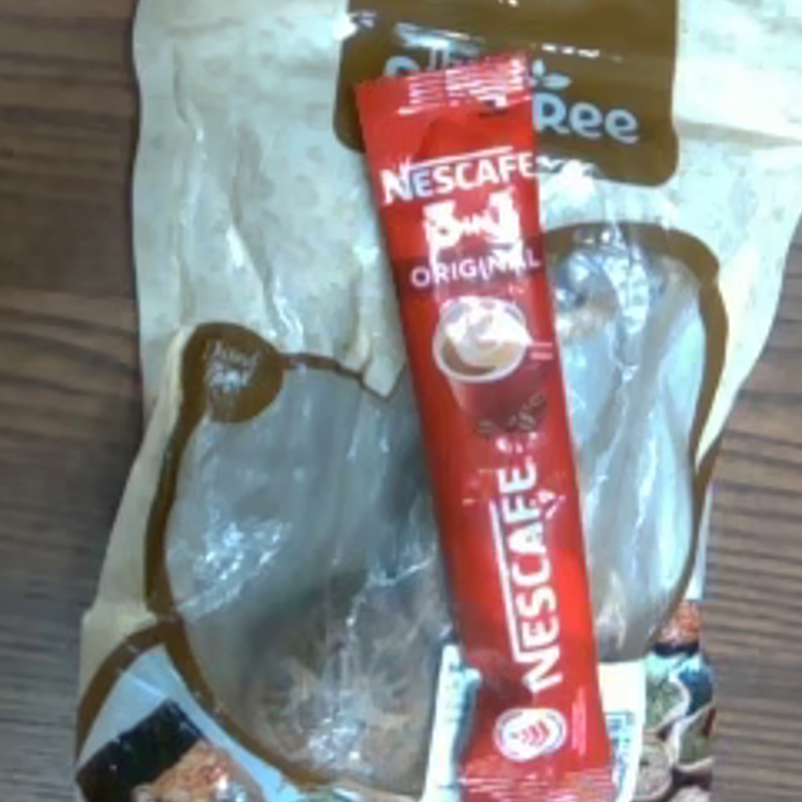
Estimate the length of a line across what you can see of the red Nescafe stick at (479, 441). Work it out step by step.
True size ≈ 2.8 cm
Opposite edges: (427, 448), (569, 431)
Apparent size = √((569 − 427)² + (448 − 431)²) = 143 px
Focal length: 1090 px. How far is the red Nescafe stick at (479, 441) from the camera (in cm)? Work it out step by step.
Depth = focal length × true size / apparent size = 1090 × 2.8 / 143 = 21.3 cm
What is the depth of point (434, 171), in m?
0.205
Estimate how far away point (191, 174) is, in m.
0.223
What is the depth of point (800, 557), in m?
0.258
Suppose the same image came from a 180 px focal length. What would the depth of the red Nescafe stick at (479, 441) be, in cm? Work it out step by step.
Depth = focal length × true size / apparent size = 180 × 2.8 / 143 = 3.5 cm
